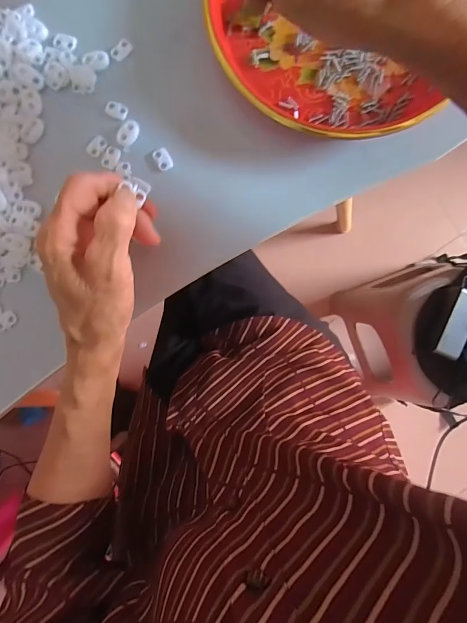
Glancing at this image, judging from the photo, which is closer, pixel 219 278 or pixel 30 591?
pixel 30 591

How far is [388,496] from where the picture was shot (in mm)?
198

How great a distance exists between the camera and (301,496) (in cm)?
24.4

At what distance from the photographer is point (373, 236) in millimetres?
1005

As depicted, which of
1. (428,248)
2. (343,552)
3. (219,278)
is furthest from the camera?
(428,248)

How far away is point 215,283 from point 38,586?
32.1cm

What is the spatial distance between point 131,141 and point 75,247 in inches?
4.95

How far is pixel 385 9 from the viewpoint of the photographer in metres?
0.162

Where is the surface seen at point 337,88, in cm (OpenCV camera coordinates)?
(8.3, -17.9, 27.6)

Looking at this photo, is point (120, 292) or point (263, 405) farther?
point (263, 405)

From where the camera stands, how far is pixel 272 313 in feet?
1.417

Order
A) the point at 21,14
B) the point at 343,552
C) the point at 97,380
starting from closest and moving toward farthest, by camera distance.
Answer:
the point at 343,552 → the point at 97,380 → the point at 21,14

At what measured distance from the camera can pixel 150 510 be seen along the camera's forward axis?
1.180 ft

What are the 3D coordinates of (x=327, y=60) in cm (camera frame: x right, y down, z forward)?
(7.5, -20.0, 27.5)

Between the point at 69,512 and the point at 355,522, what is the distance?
21.0 cm

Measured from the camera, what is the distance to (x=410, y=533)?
0.629 ft

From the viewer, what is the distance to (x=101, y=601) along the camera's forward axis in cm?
25.1

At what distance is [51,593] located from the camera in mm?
241

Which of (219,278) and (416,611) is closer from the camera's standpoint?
(416,611)

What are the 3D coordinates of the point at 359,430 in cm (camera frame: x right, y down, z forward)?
(13.9, 13.1, 37.9)

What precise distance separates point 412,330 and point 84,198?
66.5 cm

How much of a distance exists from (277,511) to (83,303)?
0.627ft

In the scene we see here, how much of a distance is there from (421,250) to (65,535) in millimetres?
1079
